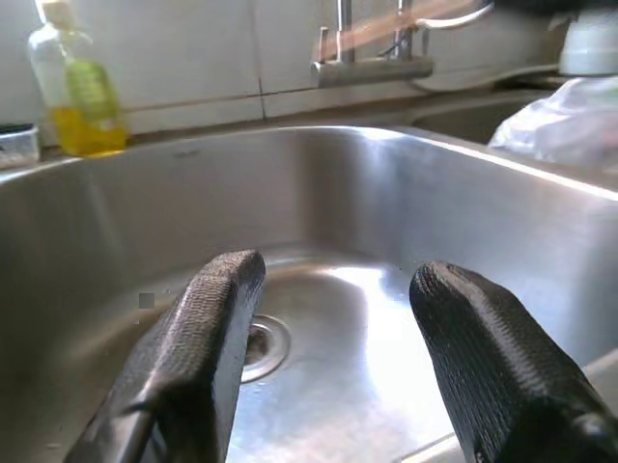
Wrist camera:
- Let me know the depth of pixel [325, 168].
A) 69.9 cm B) 49.1 cm
- B
- For this image, determine the depth of pixel [457, 376].
A) 4.1 cm B) 7.8 cm
- B
- whats closer to the camera pixel [70, 18] or pixel [143, 112]
A) pixel [70, 18] B) pixel [143, 112]
- A
- I'm wondering how far pixel [433, 209] is from pixel [393, 224].
A) 3.2 cm B) 6.7 cm C) 14.1 cm D) 1.5 cm
- B
- For this image, determine the depth of pixel [485, 339].
A) 4.3 cm B) 2.8 cm C) 1.8 cm D) 6.7 cm
- D
- Depth to pixel [433, 209], please.
A) 39.5 cm B) 20.9 cm C) 74.6 cm D) 140.9 cm
- A
